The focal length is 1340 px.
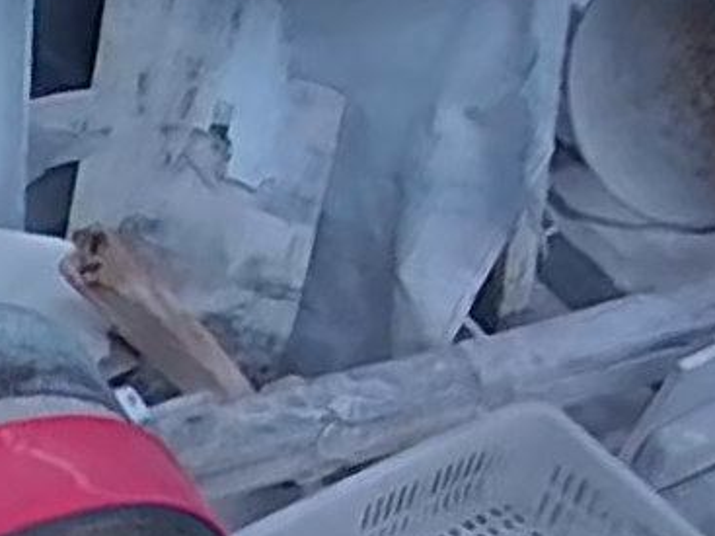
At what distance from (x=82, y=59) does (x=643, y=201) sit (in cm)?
66.7

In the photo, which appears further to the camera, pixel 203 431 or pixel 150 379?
pixel 150 379

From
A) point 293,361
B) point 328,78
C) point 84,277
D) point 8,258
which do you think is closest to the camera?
point 84,277

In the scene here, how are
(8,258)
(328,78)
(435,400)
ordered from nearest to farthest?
(8,258) → (435,400) → (328,78)

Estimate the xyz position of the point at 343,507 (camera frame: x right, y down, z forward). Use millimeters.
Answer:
(-15, 251, 1406)

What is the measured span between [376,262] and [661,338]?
1.113ft

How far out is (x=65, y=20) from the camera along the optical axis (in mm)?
1505

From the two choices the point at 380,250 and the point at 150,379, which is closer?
the point at 150,379

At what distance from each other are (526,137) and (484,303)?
0.958ft

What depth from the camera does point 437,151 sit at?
1498 millimetres

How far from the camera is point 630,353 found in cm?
153.0

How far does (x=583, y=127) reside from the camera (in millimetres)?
1625

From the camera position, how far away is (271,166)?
1647mm

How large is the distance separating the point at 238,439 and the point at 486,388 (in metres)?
0.279

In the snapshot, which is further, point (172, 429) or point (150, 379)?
point (150, 379)

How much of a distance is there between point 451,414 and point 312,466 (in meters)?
0.158

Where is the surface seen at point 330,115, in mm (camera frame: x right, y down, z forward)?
(-34, -180, 1606)

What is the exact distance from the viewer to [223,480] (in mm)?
1397

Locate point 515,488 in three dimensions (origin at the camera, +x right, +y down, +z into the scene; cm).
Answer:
(17.0, 24.1, 149.2)

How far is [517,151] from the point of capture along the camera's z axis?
1.446 metres

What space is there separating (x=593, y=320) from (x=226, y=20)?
0.541m

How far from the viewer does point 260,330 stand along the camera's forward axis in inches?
67.05

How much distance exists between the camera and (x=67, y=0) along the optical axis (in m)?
1.493
